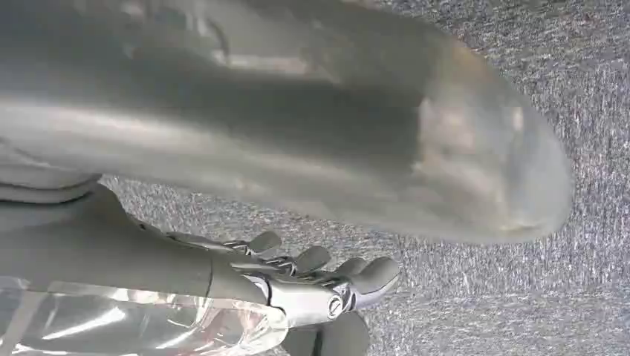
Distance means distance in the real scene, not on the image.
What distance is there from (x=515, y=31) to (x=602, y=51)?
0.16 m

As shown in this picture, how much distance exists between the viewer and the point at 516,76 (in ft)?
2.12

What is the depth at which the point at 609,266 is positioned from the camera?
75.4 cm

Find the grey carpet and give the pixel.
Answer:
(484, 297)

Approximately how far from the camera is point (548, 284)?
2.633 feet

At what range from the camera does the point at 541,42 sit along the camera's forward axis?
2.027 feet

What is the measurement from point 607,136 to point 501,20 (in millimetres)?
328

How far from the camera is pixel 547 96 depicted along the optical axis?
25.51 inches

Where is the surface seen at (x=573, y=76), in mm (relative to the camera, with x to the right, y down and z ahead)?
(509, -206, 628)

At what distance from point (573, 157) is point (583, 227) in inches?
6.97

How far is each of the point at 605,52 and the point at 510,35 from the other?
0.576 feet

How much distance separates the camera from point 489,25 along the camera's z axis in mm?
623

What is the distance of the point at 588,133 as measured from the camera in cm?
65.8

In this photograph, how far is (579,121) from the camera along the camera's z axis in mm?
654

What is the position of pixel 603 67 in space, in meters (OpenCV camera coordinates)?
(0.554, -0.218, 0.613)
